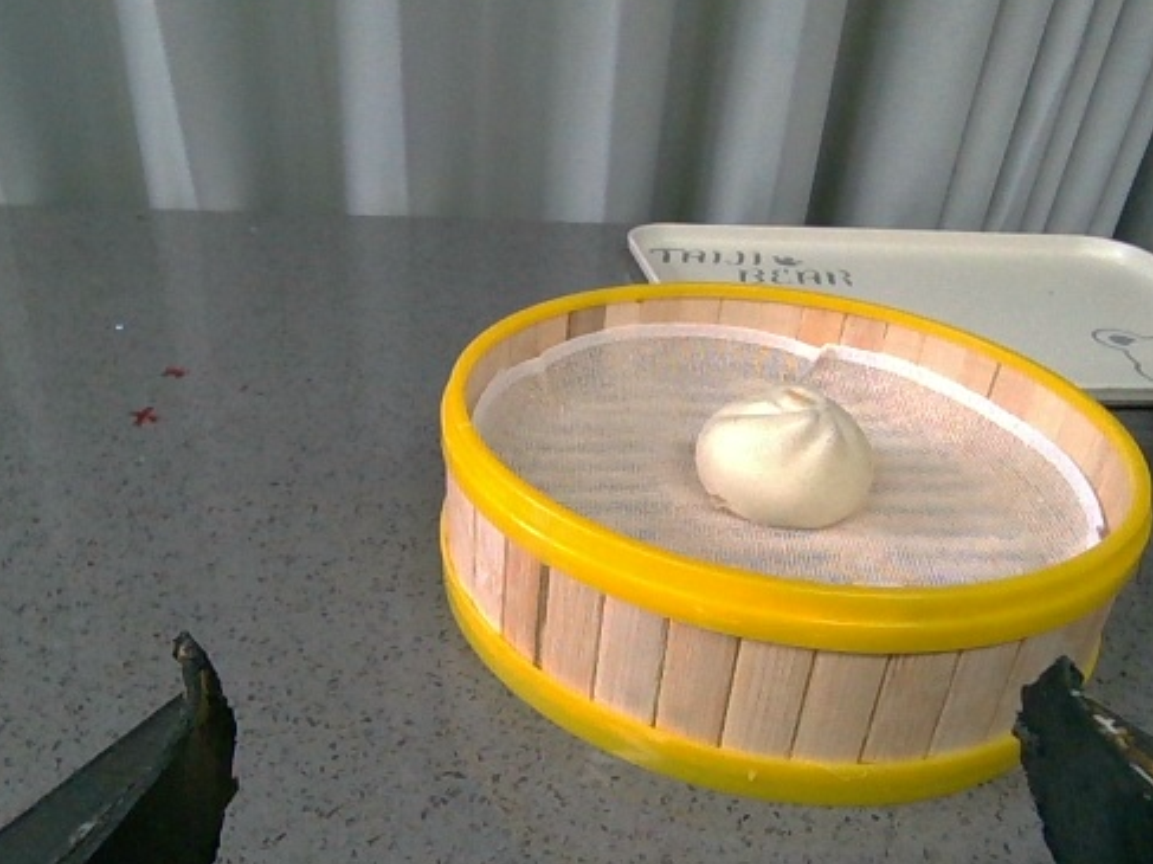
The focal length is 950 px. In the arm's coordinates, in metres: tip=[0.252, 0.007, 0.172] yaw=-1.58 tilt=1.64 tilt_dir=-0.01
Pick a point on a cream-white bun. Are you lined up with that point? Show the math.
Cream-white bun: pixel (784, 458)
Going straight down, the gripper lands: below the picture
Gap right in the picture ≈ 0.070 m
Gap up in the picture ≈ 0.190 m
Picture right, in the arm's axes = (cos(yaw), sin(yaw)) = (cos(-1.58), sin(-1.58)) = (-0.009, -1.000)
Picture up, in the arm's axes = (-sin(yaw), cos(yaw)) = (1.000, -0.009)
Move = gap right × picture right + gap up × picture up = 0.070 × (-0.009, -1.000) + 0.190 × (1.000, -0.009) = (0.189, -0.072) m
New position = tip + move = (0.252, 0.007) + (0.189, -0.072) = (0.441, -0.065) m
Length of the move = √(0.189² + (-0.072)²) = 0.202 m
Lined up (within 0.02 m)? 0.202 ≥ 0.02, so no
